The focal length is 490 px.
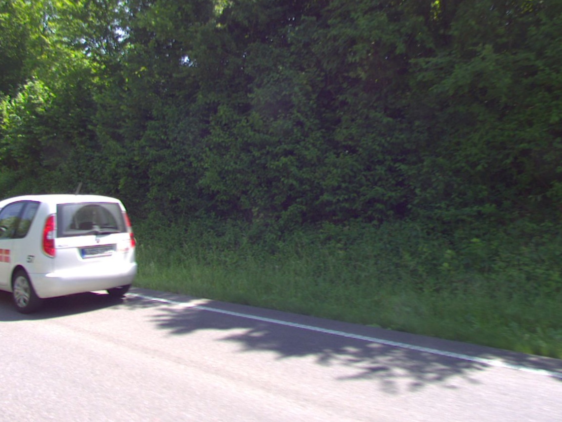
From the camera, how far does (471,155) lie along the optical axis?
9681 mm

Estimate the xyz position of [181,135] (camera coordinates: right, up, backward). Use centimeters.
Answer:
(-289, 214, -1405)

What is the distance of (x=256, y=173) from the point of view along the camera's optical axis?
502 inches

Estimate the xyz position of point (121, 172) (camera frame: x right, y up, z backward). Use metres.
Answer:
(-5.28, 1.24, -15.78)

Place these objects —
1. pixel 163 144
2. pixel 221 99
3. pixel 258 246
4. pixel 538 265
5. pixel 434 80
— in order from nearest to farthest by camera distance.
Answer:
pixel 538 265
pixel 434 80
pixel 258 246
pixel 221 99
pixel 163 144

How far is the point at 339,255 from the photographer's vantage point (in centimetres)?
1045

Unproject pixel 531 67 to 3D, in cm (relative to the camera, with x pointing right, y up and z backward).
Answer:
(473, 266, -974)

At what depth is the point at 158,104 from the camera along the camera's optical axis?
1485 cm

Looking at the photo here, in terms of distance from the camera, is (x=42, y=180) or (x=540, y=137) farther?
(x=42, y=180)

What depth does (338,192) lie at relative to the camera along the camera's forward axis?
11.2 m

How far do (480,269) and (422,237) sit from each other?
168 centimetres

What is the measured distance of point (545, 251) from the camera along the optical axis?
819 cm

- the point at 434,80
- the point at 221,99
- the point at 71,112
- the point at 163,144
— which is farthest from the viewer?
the point at 71,112

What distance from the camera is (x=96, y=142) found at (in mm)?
16640

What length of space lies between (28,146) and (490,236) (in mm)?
18377

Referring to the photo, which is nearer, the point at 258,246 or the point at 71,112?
the point at 258,246

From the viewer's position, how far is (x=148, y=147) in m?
16.2

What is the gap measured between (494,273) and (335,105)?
582 centimetres

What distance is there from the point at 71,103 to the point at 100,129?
3098mm

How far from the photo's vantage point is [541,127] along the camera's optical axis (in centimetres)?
886

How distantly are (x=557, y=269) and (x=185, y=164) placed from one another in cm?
956

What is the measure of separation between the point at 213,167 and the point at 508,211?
327 inches

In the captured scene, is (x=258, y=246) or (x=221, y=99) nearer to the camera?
(x=258, y=246)
